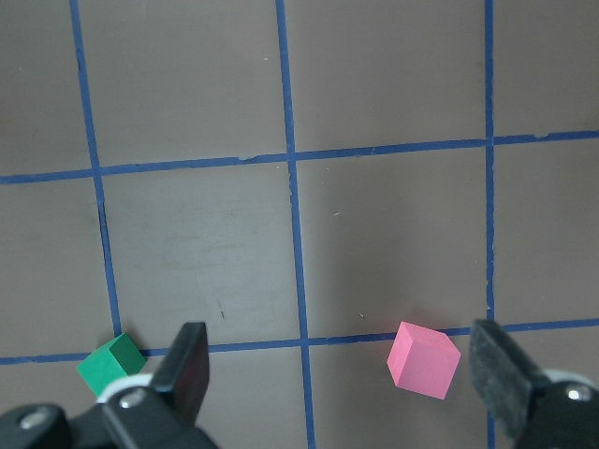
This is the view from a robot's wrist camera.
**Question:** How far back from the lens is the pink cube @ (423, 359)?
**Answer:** 0.495m

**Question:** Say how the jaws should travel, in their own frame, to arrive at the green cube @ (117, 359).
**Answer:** left: 0.244m, down: 0.194m and forward: 0.320m

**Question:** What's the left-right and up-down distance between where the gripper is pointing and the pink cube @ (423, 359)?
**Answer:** right: 0.113m and down: 0.182m

